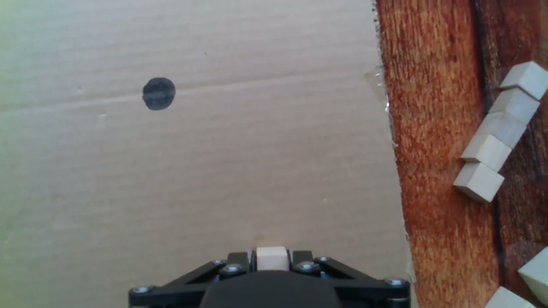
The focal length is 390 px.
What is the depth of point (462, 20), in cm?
28.4
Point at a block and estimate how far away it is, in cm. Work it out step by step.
Location: (527, 75)
Edges: (523, 90), (532, 61)
Size in the image = sqrt((532 - 523)^2 + (90 - 61)^2) = 30 px
Real size ≈ 2.1 cm
Depth = focal length * real size / size in the image = 390 * 2.1 / 30 = 27.3 cm
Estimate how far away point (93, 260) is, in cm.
25.9
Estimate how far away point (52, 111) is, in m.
0.257
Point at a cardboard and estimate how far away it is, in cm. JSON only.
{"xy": [145, 191], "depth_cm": 26.0}
